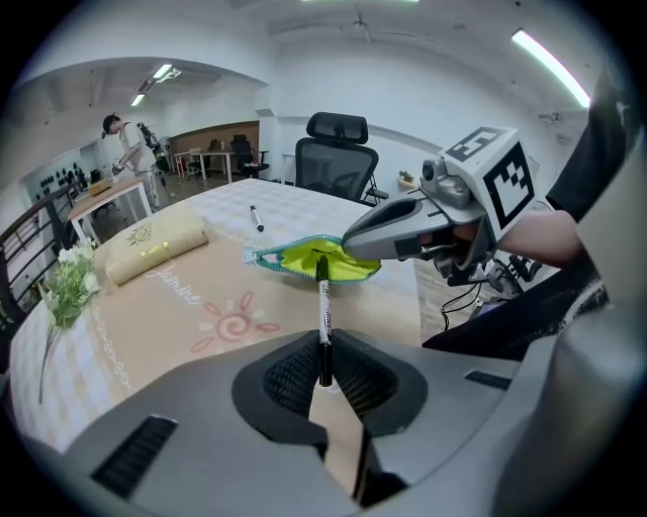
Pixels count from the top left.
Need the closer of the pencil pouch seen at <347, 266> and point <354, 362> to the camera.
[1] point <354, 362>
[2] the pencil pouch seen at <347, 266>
[1] point <354, 362>
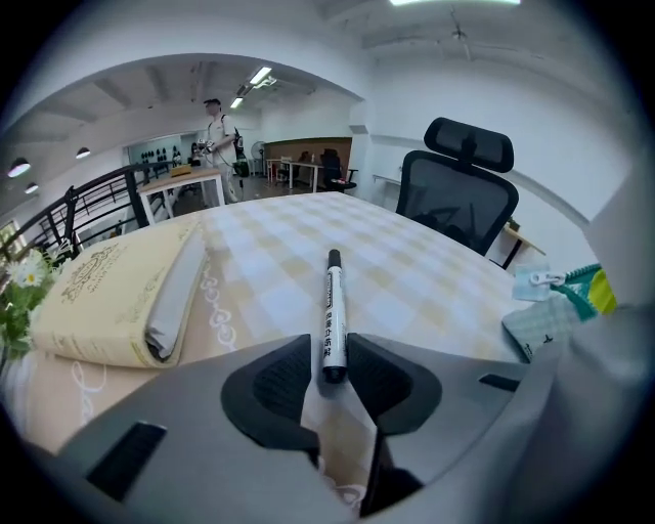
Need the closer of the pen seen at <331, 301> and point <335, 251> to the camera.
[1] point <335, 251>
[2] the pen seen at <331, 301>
[2] the pen seen at <331, 301>
